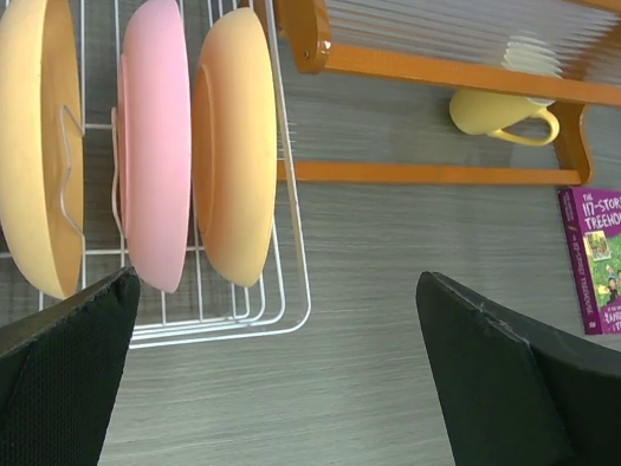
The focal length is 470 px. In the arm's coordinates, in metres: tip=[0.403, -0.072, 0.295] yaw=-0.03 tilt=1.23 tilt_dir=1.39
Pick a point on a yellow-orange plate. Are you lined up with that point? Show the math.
Yellow-orange plate: pixel (31, 134)
Spot straight below the gripper: (166, 334)
Offset right in the image ≈ -0.090 m
Offset up in the image ≈ 0.072 m
Image right, in the arm's axes = (cos(yaw), sin(yaw)) = (cos(-0.03), sin(-0.03)) = (1.000, -0.030)
Image up, in the arm's axes = (-sin(yaw), cos(yaw)) = (0.030, 1.000)
Move = offset right * image right + offset up * image up = -0.090 * (1.000, -0.030) + 0.072 * (0.030, 1.000) = (-0.088, 0.075) m
Target = tip + move = (0.403, -0.072) + (-0.088, 0.075) = (0.315, 0.003) m
Length of the move = sqrt((-0.088)^2 + 0.075^2) = 0.116 m
Lined up (within 0.02 m)? 0.116 >= 0.02, so no
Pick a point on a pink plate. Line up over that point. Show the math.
Pink plate: pixel (155, 134)
Spot straight below the gripper: (166, 334)
Offset right in the image ≈ -0.037 m
Offset up in the image ≈ 0.085 m
Image right, in the arm's axes = (cos(yaw), sin(yaw)) = (cos(-0.03), sin(-0.03)) = (1.000, -0.030)
Image up, in the arm's axes = (-sin(yaw), cos(yaw)) = (0.030, 1.000)
Move = offset right * image right + offset up * image up = -0.037 * (1.000, -0.030) + 0.085 * (0.030, 1.000) = (-0.034, 0.086) m
Target = tip + move = (0.403, -0.072) + (-0.034, 0.086) = (0.369, 0.014) m
Length of the move = sqrt((-0.034)^2 + 0.086^2) = 0.092 m
Already lined up (within 0.02 m)? 0.092 >= 0.02, so no
